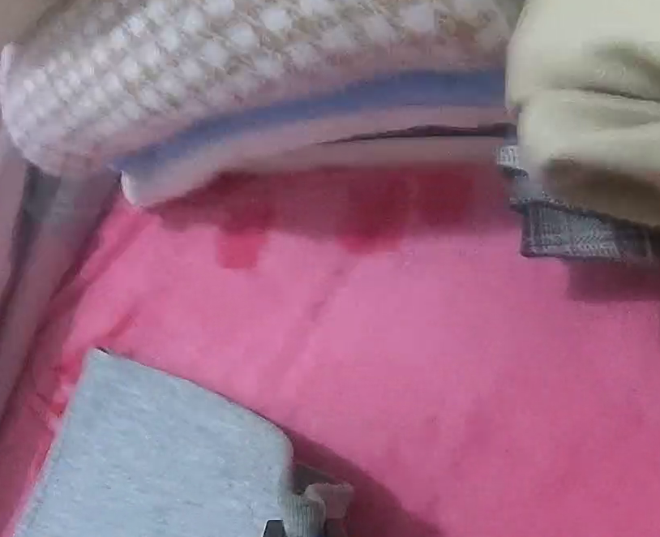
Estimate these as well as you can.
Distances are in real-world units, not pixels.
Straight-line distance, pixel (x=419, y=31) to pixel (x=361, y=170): 15.0 cm.
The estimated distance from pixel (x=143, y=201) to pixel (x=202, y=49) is 21.1 cm.
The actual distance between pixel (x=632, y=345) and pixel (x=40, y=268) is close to 37.5 cm.
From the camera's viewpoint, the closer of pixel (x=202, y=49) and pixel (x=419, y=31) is pixel (x=419, y=31).
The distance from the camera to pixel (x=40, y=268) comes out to 39.5 cm.
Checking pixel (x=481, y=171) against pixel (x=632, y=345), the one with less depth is pixel (x=632, y=345).
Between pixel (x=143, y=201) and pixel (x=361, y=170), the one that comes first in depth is pixel (x=361, y=170).
